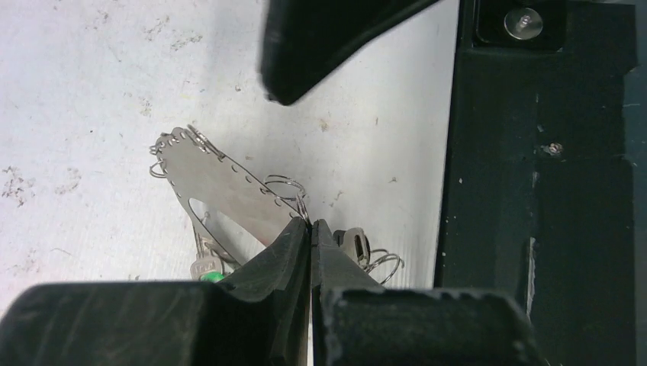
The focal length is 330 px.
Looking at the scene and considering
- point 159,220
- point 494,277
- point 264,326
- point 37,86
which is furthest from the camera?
point 37,86

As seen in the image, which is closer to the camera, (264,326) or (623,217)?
(264,326)

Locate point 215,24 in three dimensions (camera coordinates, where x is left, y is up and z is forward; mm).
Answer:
(95, 146, 294)

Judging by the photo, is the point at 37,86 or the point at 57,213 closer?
the point at 57,213

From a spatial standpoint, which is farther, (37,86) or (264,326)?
(37,86)

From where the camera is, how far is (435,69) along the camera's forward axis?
27.2cm

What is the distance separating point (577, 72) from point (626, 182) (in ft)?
0.31

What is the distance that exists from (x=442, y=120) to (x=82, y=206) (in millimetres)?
302

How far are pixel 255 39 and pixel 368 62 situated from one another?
102mm

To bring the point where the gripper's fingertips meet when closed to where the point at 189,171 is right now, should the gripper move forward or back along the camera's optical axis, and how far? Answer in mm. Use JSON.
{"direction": "forward", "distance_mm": 44}

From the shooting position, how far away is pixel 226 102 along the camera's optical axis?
278 millimetres

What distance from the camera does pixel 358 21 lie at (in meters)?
0.08

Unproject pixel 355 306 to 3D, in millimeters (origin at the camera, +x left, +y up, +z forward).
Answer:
(-3, -11, 32)

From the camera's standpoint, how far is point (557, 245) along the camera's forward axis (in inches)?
9.40

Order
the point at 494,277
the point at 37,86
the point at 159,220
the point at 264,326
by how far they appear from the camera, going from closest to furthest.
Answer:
1. the point at 264,326
2. the point at 494,277
3. the point at 159,220
4. the point at 37,86

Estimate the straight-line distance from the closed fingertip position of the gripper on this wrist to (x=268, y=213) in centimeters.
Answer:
3.1

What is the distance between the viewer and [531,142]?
0.25 meters

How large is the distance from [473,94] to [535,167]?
0.07m

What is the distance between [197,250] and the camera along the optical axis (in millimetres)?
254

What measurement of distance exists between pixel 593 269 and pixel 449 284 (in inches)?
4.07

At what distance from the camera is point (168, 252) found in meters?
0.26

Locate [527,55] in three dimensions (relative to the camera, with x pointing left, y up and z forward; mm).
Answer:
(-169, 108, 268)

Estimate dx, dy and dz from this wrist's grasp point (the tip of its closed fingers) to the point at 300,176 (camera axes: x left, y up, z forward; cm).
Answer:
(1.2, 2.5, 11.2)

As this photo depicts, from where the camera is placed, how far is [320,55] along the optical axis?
82mm

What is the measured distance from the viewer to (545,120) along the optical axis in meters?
0.26

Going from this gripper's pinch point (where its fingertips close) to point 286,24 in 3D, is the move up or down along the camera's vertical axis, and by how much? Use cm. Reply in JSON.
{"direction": "up", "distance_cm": 5.2}

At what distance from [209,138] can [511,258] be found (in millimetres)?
252
